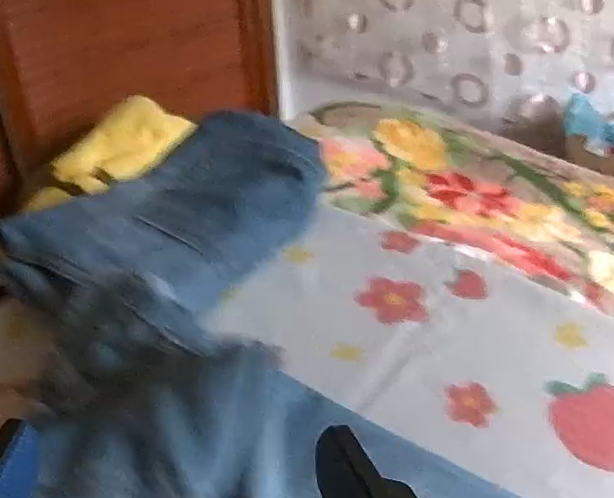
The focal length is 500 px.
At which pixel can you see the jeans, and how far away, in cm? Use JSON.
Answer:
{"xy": [158, 409], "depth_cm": 19.3}

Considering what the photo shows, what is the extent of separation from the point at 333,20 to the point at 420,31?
1.260 ft

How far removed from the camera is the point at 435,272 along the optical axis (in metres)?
0.39

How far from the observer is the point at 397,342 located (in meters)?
0.33

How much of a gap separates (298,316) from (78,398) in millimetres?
168

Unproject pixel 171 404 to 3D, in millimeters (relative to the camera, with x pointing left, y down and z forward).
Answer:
(55, 65, 194)

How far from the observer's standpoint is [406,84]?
2.02 metres

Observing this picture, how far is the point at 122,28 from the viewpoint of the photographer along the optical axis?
85.4cm

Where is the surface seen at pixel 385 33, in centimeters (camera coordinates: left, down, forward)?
(-36.8, -88.6, 193.5)

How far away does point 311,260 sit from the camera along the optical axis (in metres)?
0.40

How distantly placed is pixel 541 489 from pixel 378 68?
6.618 feet

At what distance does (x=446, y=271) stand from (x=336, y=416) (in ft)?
0.68

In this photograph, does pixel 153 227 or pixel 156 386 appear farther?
pixel 153 227

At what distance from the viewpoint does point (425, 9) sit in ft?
5.89

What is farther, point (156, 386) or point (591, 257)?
point (591, 257)

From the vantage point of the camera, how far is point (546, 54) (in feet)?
5.39

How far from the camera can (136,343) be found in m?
0.23

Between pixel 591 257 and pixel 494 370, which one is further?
pixel 591 257
